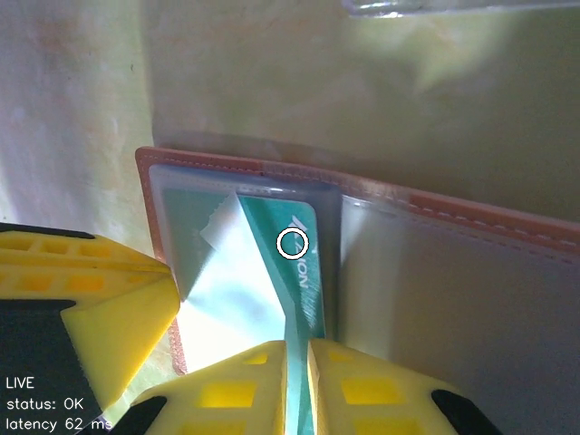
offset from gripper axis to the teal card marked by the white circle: left: 0.002 metres, up: 0.028 metres
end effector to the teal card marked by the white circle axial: 0.012 metres
